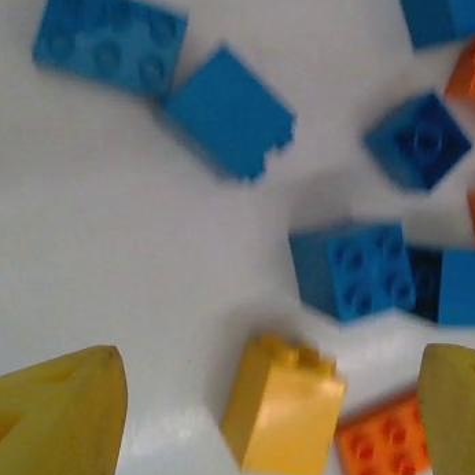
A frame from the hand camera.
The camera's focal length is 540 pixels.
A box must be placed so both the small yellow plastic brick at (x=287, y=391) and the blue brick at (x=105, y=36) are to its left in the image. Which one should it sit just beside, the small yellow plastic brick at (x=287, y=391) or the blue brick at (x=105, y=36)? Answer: The small yellow plastic brick
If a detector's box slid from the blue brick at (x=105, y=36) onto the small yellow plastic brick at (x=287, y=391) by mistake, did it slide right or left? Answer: Right
